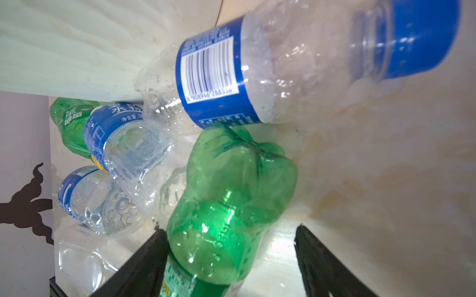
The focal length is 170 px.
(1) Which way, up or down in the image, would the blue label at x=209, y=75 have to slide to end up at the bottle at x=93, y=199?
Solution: Down
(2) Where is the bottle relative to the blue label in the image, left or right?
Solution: Left
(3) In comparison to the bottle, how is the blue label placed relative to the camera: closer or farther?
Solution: Closer
